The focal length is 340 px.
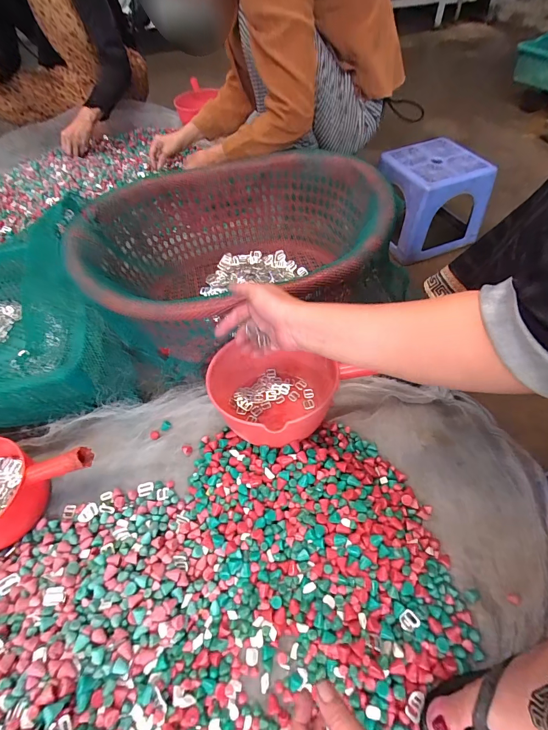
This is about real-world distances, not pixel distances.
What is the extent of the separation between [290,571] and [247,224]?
0.68 m

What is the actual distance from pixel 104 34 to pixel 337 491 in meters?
1.41

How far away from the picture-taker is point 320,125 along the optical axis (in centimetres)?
84.9

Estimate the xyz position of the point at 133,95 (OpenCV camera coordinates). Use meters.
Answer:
(-0.492, -0.946, 1.199)

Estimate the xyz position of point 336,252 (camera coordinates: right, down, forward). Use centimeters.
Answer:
(13.6, -24.6, 74.9)

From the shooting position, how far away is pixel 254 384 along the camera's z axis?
60.1cm

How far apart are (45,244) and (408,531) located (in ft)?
2.35

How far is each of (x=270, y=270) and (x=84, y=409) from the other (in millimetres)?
448

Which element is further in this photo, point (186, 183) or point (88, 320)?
point (186, 183)

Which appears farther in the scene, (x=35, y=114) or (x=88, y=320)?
(x=35, y=114)

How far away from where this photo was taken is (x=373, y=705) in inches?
14.23

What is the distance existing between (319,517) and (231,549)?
4.82 inches

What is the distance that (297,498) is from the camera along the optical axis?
0.47m

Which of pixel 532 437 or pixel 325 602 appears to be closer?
pixel 325 602

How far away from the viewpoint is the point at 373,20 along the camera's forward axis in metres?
0.67

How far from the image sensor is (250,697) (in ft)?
1.26

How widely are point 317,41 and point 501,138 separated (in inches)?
41.68

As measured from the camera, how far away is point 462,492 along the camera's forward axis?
47.9 cm

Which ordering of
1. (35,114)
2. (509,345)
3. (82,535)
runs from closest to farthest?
(509,345), (82,535), (35,114)

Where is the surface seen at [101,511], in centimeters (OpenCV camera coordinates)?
(-24.6, 20.9, 48.9)

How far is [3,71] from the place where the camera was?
1.07 meters

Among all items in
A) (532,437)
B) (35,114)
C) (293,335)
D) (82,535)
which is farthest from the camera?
(35,114)

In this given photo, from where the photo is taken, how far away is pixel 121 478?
52.3 centimetres
